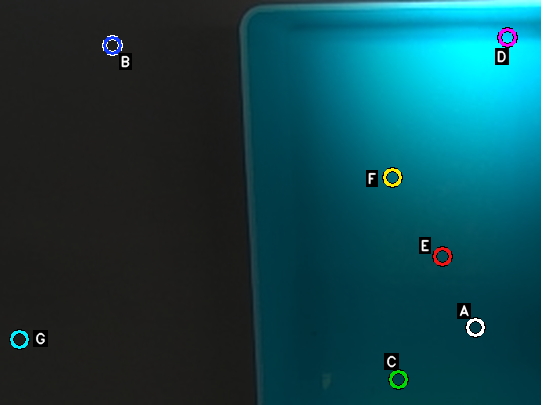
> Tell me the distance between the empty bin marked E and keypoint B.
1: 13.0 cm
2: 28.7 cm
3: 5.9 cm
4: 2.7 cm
2
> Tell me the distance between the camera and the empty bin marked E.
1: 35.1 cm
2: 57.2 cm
2
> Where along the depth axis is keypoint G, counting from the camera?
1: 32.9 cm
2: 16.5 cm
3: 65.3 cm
3
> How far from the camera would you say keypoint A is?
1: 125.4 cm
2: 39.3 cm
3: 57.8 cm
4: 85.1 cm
3
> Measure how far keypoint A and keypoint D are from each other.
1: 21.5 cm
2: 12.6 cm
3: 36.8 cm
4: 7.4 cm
1
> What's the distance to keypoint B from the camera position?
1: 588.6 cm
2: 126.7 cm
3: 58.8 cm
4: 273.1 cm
3
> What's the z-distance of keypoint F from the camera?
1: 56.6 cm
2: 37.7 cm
1
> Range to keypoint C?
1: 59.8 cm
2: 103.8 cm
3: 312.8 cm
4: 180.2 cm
1
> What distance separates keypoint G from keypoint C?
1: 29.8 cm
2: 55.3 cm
1
